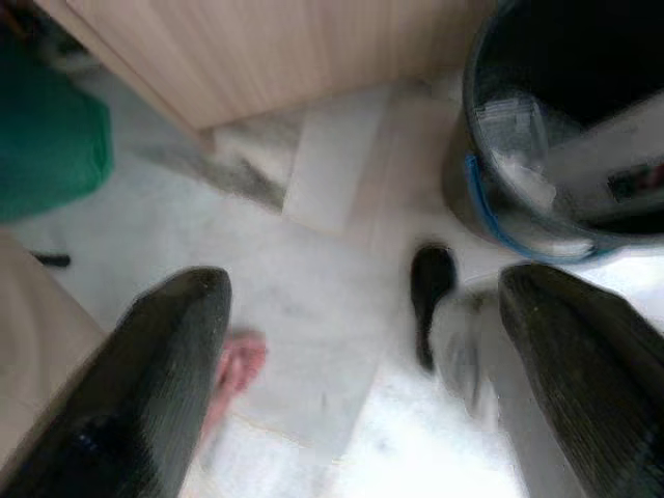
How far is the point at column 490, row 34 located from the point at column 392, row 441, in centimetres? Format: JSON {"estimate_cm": 53.5}
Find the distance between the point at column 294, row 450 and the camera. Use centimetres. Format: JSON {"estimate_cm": 61.7}
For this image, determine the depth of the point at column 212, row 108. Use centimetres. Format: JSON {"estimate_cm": 55.7}
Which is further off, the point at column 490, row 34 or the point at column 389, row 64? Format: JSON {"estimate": "point at column 389, row 64"}
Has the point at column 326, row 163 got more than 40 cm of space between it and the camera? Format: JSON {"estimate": true}
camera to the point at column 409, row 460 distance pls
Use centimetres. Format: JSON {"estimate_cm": 60.5}
